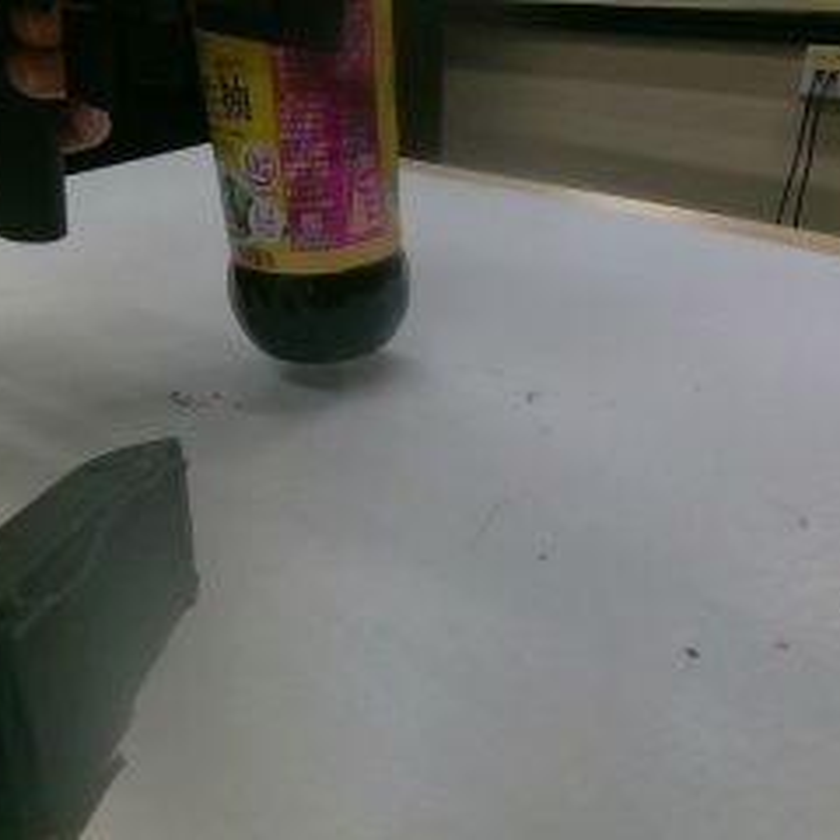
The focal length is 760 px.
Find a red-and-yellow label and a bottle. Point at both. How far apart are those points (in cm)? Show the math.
Red-and-yellow label: at (299, 106), depth: about 22.9 cm
Bottle: at (295, 54), depth: about 22.2 cm
Gap across the image: about 1.2 cm
Depth gap = 22.9 - 22.2 = 0.7 cm
Straight-line distance = sqrt(gap across the image^2 + depth gap^2) = sqrt(1.2^2 + 0.7^2) = 1.4 cm
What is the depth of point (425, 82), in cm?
147.1
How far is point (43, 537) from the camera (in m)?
0.071
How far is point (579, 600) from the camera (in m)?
0.195
